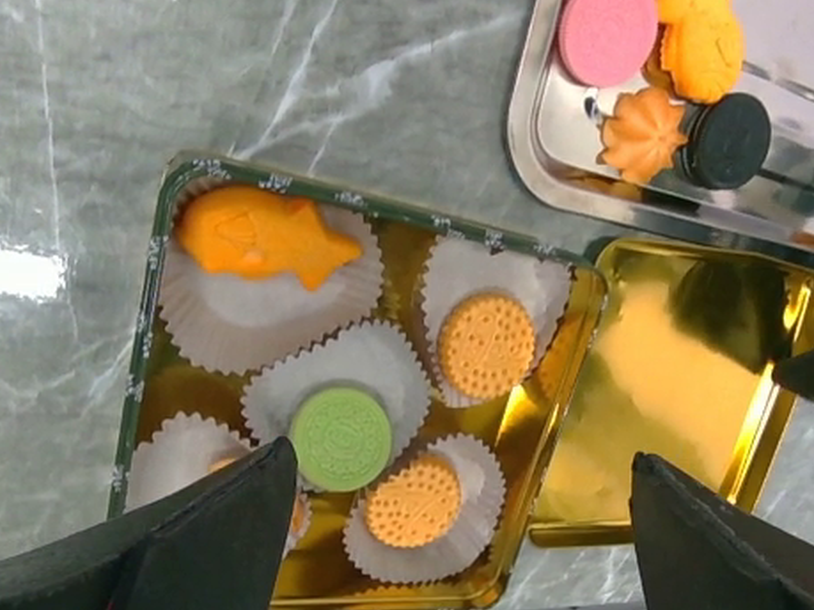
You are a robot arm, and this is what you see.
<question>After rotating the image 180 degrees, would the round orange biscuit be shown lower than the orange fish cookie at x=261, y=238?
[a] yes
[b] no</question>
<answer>b</answer>
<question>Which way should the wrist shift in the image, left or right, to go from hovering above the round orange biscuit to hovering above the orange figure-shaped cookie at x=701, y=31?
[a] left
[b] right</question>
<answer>b</answer>
